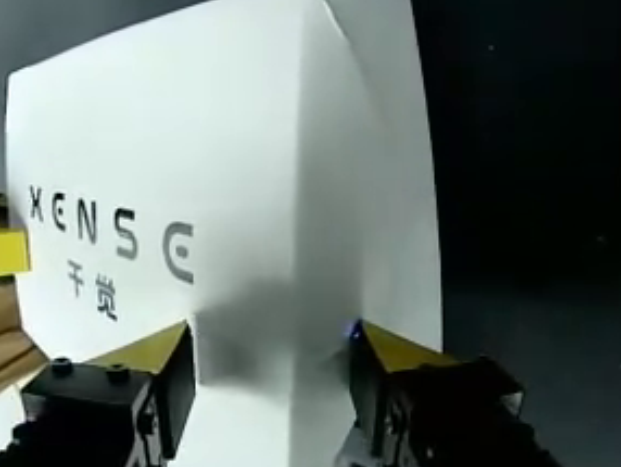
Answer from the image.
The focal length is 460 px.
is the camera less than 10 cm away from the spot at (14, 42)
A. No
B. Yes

A

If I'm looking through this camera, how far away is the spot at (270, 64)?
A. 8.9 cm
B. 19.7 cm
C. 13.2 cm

A

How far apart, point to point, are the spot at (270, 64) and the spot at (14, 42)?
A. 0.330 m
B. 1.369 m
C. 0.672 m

A

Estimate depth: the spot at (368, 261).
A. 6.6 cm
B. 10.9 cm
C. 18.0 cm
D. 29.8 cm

B

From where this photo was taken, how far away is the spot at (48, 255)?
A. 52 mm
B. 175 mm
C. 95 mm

B

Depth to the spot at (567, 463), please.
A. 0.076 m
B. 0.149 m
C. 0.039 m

B

